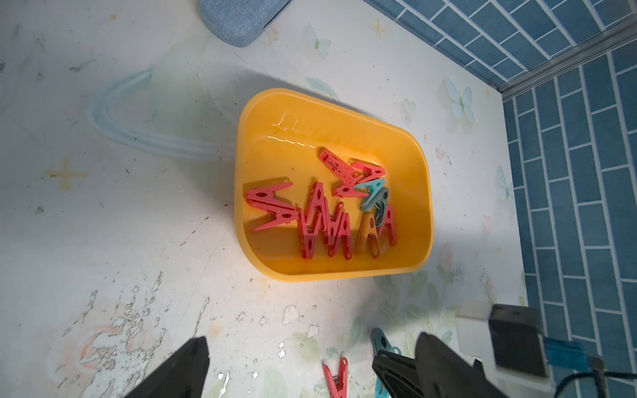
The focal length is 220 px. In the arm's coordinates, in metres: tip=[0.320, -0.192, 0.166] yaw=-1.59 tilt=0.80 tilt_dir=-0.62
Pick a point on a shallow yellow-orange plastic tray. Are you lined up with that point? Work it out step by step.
Shallow yellow-orange plastic tray: pixel (275, 144)
Where the gripper would land if lowered vertically: (235, 287)
Offset right in the image ≈ 0.036 m
Offset up in the image ≈ 0.150 m
Image right, in the arm's axes = (cos(yaw), sin(yaw)) = (cos(-1.59), sin(-1.59)) = (-0.019, -1.000)
Image up, in the arm's axes = (-sin(yaw), cos(yaw)) = (1.000, -0.019)
Move = offset right × image right + offset up × image up = 0.036 × (-0.019, -1.000) + 0.150 × (1.000, -0.019) = (0.149, -0.039) m
Target = tip + move = (0.320, -0.192) + (0.149, -0.039) = (0.469, -0.231) m
Length of the move = √(0.149² + (-0.039)²) = 0.154 m
Lined up (within 0.02 m)? 0.154 ≥ 0.02, so no
